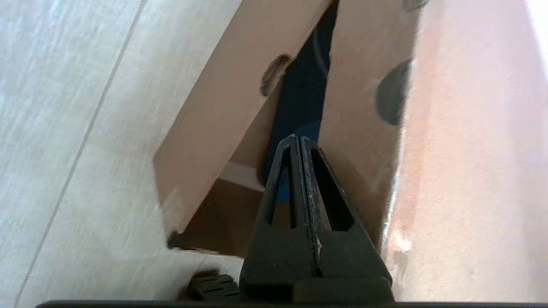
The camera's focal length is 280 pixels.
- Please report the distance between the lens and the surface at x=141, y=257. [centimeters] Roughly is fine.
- 38 cm
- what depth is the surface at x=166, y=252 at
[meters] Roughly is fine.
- 0.39 m
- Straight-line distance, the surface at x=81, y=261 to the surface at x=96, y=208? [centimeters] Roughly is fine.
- 9 cm
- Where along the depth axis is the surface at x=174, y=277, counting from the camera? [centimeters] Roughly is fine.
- 41 cm
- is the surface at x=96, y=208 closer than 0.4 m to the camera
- yes
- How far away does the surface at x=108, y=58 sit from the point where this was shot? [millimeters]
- 238 mm
